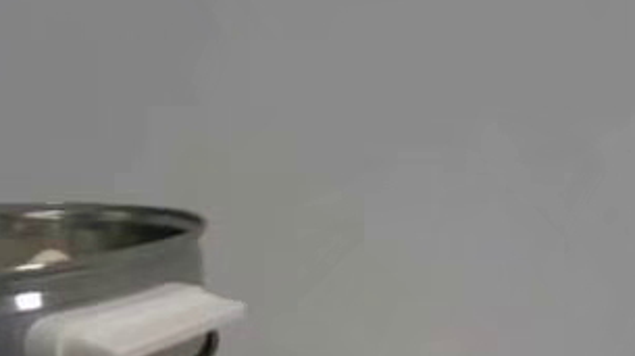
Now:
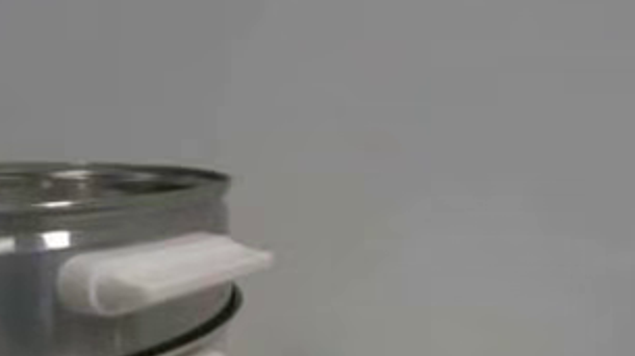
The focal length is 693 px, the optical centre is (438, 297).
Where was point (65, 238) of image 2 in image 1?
[36, 299]
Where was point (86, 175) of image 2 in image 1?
[60, 215]
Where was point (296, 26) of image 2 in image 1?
[271, 57]
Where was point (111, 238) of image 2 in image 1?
[81, 296]
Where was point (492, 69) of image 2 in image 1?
[466, 99]
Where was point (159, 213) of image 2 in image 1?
[129, 268]
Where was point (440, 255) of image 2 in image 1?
[419, 282]
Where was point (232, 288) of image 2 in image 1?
[207, 335]
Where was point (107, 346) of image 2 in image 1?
out of view
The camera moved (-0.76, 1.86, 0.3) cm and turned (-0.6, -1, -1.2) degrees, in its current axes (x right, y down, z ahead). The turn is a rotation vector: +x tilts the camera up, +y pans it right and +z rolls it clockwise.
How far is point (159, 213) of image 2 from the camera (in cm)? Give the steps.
Match in image 1: (129, 268)
Lens distortion: small
Corrected for the turn = (129, 268) rotated by (0.6, 1, 1.2) degrees = (144, 255)
Disparity in y = 255 - 213 = 42 px
Pixels from centre = 255 - 297 = -42 px
Depth = (focal length * move down - pixels from centre * move ahead) / disparity = (693 * 1.86 - (-42) * 0.3) / 42 = (1288.98 - (-12.6)) / 42 = 1301.58 / 42 = 31.0 cm
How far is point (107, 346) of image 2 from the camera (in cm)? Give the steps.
Match in image 1: out of view, so can't triangulate
Estimated depth ≈ 29.0 cm
